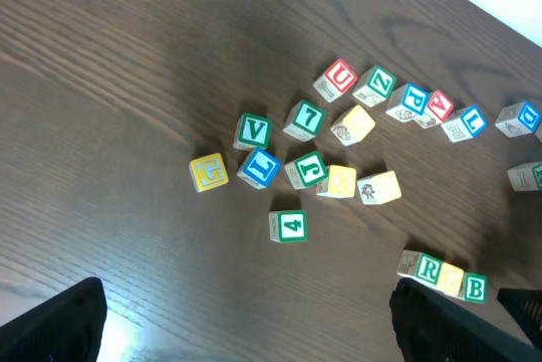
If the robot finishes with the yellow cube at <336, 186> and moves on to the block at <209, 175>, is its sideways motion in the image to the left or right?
left
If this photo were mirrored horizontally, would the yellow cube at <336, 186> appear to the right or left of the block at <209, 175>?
left
